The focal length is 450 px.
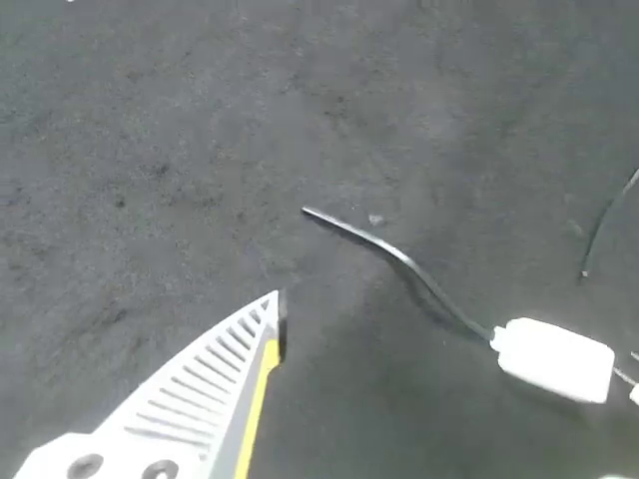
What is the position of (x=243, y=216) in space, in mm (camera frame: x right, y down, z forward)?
(-34, -9, 236)

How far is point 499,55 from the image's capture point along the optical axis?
0.895 ft

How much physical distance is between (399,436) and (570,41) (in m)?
0.254

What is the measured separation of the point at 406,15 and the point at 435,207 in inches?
4.65

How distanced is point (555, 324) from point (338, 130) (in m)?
0.157

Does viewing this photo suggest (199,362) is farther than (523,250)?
No

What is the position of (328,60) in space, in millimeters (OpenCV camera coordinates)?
(12, -99, 259)

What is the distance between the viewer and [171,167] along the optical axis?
0.778 feet

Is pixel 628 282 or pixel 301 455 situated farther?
pixel 628 282

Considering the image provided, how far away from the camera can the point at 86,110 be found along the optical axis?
23.8 cm

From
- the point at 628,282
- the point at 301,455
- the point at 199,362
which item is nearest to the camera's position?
the point at 199,362

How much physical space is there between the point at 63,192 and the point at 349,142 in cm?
15.0

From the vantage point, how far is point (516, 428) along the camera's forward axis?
0.763 feet

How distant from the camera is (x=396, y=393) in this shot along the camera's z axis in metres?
0.229

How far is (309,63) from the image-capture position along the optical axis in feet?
0.846

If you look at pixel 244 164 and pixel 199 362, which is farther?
pixel 244 164

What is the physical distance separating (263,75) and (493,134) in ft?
0.444

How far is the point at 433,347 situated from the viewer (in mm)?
235

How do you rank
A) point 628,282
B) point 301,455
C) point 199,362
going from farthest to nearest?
point 628,282 > point 301,455 > point 199,362

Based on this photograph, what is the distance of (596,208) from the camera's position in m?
0.260

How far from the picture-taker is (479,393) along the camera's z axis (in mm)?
233

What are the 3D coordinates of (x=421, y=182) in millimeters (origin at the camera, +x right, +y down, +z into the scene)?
(63, -28, 251)

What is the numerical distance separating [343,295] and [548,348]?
10.4cm
